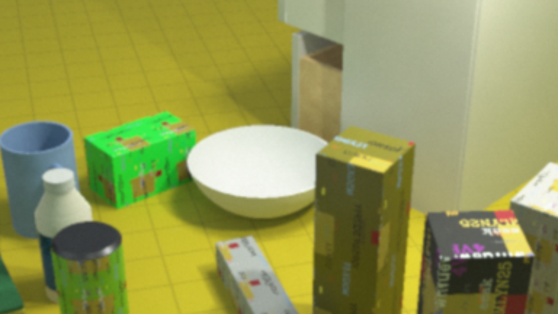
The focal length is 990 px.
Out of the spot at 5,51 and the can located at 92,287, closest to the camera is the can located at 92,287.
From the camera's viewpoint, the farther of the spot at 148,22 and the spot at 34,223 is the spot at 148,22.
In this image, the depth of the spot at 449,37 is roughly 1.10 m.
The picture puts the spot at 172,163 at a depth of 1.26 m.
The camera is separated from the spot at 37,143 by 1.20 m.
